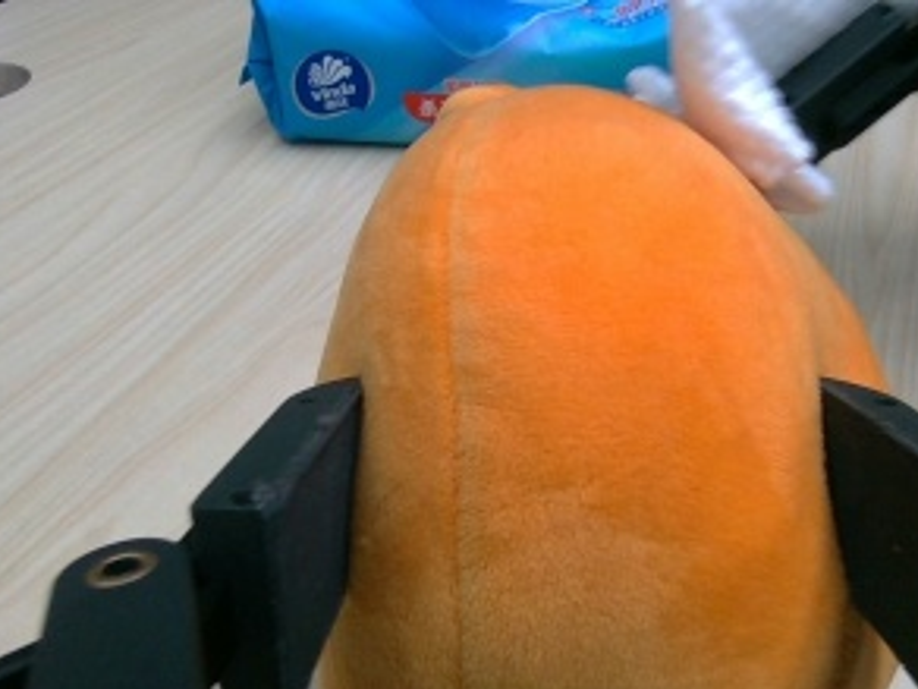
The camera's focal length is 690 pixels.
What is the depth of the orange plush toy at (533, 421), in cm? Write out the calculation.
True size ≈ 5.8 cm
Endpoints: (366, 421), (818, 421)
Apparent size = 818 - 366 = 452 px
Distance from the camera = focal length · true size / apparent size = 690 · 5.8 / 452 = 8.9 cm
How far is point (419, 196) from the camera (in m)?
0.091
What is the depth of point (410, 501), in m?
0.080
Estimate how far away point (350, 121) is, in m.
0.306
